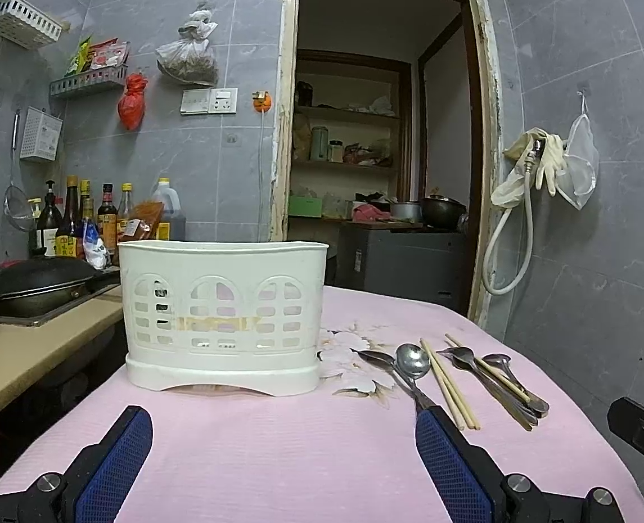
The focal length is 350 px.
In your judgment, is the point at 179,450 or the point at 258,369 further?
the point at 258,369

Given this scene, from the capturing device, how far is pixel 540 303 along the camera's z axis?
94.1 cm

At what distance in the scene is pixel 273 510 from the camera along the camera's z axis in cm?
14.7

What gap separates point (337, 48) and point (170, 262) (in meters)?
2.392

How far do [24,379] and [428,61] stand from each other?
2.451m

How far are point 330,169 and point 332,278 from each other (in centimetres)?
81.3

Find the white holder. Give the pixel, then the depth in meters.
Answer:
(223,317), 0.266 meters

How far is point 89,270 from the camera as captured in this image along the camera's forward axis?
1.933 feet

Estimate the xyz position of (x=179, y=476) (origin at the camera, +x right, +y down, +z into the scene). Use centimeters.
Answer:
(-8.2, 12.4, 16.1)

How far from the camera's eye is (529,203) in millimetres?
912

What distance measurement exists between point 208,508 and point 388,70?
2.569 meters

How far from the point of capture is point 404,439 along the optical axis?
0.228m

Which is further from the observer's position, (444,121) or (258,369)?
(444,121)

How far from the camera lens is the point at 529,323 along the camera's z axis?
0.984 metres

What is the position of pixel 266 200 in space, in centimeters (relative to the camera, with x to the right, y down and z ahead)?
(-16.2, -18.4, 101.1)

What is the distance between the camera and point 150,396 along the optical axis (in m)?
0.248

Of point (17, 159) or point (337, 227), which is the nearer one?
point (17, 159)

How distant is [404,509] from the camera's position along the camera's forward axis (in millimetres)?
154
